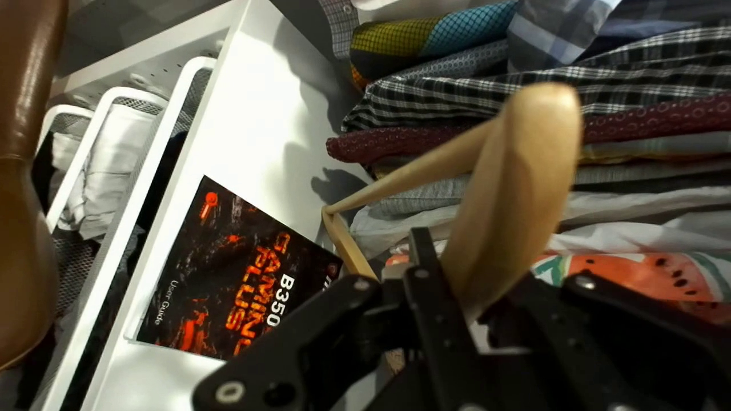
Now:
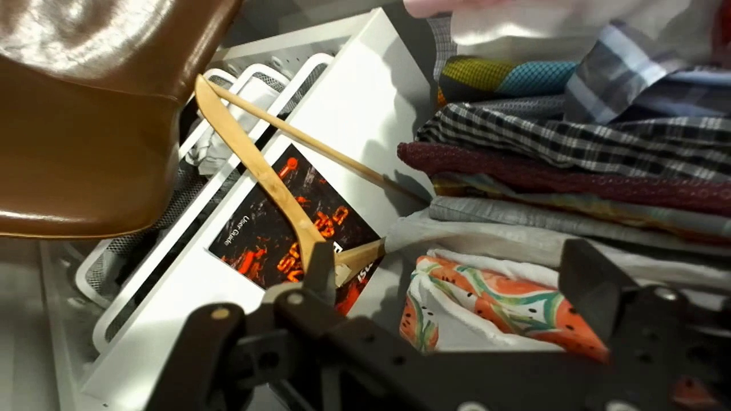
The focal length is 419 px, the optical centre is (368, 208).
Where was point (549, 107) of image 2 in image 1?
[484, 59]
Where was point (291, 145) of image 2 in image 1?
[204, 177]
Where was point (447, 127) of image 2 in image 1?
[382, 108]
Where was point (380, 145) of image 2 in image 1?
[299, 146]
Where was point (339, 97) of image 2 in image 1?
[239, 104]
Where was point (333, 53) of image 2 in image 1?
[212, 54]
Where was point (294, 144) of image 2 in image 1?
[207, 175]
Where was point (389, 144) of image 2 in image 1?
[309, 142]
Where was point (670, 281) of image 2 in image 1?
[668, 211]
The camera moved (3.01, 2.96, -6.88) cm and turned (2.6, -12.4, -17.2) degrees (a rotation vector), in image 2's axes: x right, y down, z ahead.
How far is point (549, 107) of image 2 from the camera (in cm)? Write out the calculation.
In image 1: (484, 59)
Lens distortion: small
With the camera's turn undone = (484, 59) rotated by (-2.6, 12.4, 17.2) degrees = (627, 125)
Disparity in x = 627 - 549 = 78 px
Pixels from centre = 627 - 368 = 259 px
Depth = (focal length × move right - pixels from centre × move ahead) / disparity = (419 × 3.01 - 259 × (-6.88)) / 78 = (1261.19 - (-1781.92)) / 78 = 3043.11 / 78 = 39.0 cm
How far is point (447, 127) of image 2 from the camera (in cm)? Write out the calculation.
In image 1: (382, 108)
Lens distortion: small
With the camera's turn undone = (382, 108) rotated by (-2.6, 12.4, 17.2) degrees = (500, 147)
Disparity in x = 500 - 447 = 53 px
Pixels from centre = 500 - 368 = 132 px
Depth = (focal length × move right - pixels from centre × move ahead) / disparity = (419 × 3.01 - 132 × (-6.88)) / 53 = (1261.19 - (-908.16)) / 53 = 2169.35 / 53 = 40.9 cm
